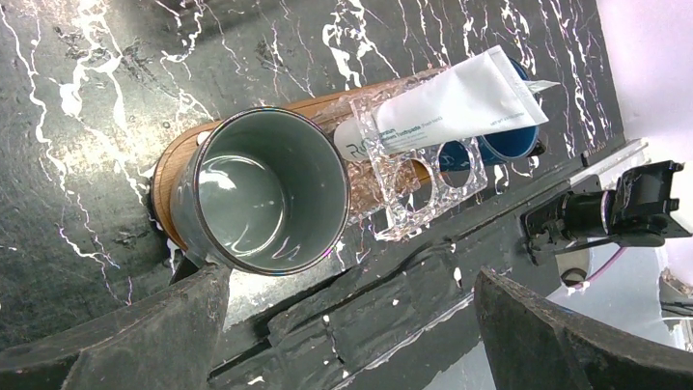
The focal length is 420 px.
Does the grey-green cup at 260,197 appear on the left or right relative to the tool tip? Left.
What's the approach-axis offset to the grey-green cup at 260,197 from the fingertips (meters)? 0.123 meters.
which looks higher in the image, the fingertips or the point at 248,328 The fingertips.
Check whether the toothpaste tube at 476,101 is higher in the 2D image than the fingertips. Yes.
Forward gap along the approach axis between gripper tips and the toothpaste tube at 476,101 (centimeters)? 10.8 centimeters.
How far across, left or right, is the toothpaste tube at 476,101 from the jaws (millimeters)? Right 65 millimeters.
